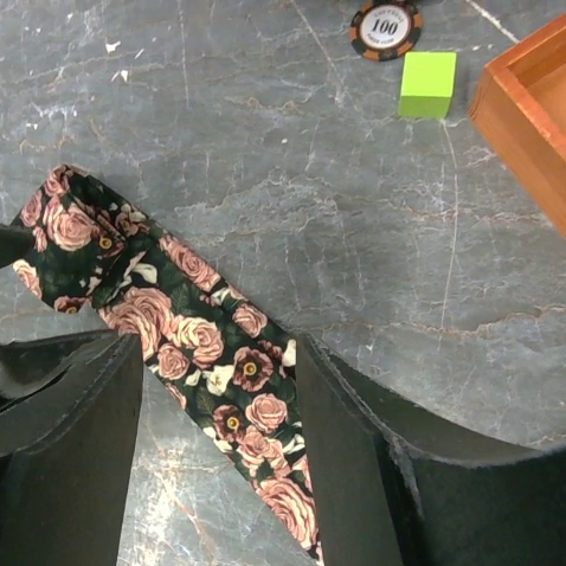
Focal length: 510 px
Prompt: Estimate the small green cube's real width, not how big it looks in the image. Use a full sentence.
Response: The real width of the small green cube is roughly 1.0 inches.

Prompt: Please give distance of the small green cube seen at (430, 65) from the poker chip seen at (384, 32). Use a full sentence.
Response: In the real scene, the small green cube seen at (430, 65) and the poker chip seen at (384, 32) are separated by 1.9 inches, point to point.

